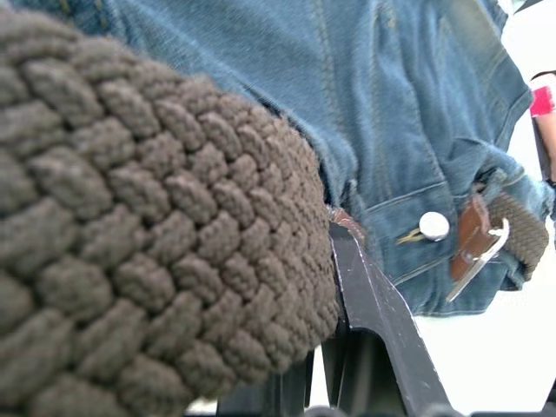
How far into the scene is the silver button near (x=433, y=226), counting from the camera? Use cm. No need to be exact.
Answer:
That's 21 centimeters.
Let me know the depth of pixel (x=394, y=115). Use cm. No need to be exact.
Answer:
Close to 21 centimeters.
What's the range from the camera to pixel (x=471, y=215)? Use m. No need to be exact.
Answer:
Looks like 0.23 meters.
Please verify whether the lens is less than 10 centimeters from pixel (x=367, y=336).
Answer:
yep
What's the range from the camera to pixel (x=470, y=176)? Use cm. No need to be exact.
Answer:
The depth is 24 centimeters.
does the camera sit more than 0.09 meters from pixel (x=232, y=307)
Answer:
nope
